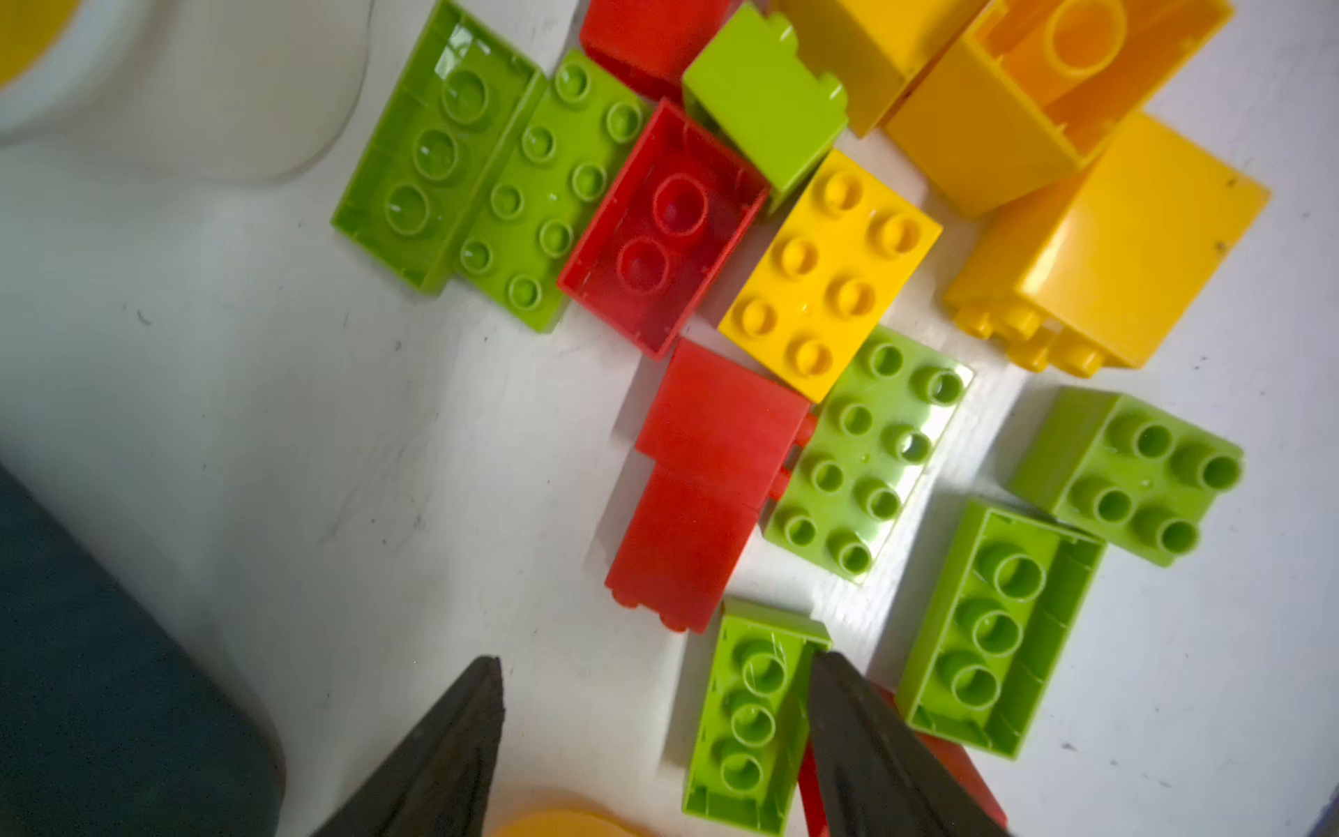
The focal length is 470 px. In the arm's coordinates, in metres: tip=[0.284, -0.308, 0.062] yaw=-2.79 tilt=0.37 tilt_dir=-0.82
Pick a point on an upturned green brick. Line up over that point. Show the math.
Upturned green brick: pixel (754, 717)
Spot straight below the gripper: (677, 583)
Offset right in the image ≈ 0.023 m
Offset up in the image ≈ -0.045 m
Image right, in the arm's axes = (cos(yaw), sin(yaw)) = (cos(-2.79), sin(-2.79)) = (-0.939, -0.344)
Image up, in the arm's axes = (-sin(yaw), cos(yaw)) = (0.344, -0.939)
Move = offset right * image right + offset up * image up = 0.023 * (-0.939, -0.344) + (-0.045) * (0.344, -0.939) = (-0.037, 0.034) m
New position = tip + move = (0.284, -0.308) + (-0.037, 0.034) = (0.247, -0.274) m
Distance to move = sqrt((-0.037)^2 + 0.034^2) = 0.050 m
Already lined up (within 0.02 m)? 0.050 >= 0.02, so no
